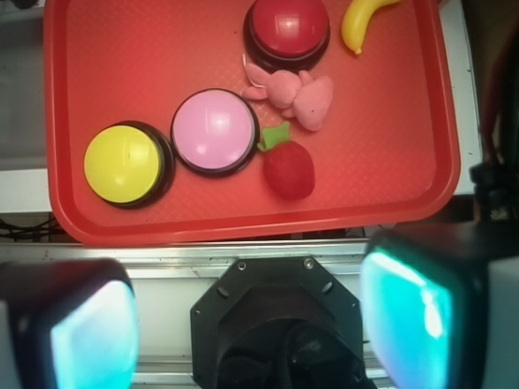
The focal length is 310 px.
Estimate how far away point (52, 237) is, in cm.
30.6
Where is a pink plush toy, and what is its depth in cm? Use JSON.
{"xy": [295, 95], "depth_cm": 28.5}
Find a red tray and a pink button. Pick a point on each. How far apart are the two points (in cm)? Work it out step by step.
Red tray: pixel (378, 52), depth ≈ 32.0 cm
Pink button: pixel (213, 129), depth ≈ 27.9 cm
Difference across the image ≈ 19.0 cm
Depth difference = 32.0 − 27.9 = 4.1 cm
Distance = √(difference across the image² + depth difference²) = √(19.0² + 4.1²) = 19.4 cm
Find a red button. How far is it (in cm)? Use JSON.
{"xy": [289, 21], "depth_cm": 28.4}
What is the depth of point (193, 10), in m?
0.317
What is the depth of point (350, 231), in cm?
30.6
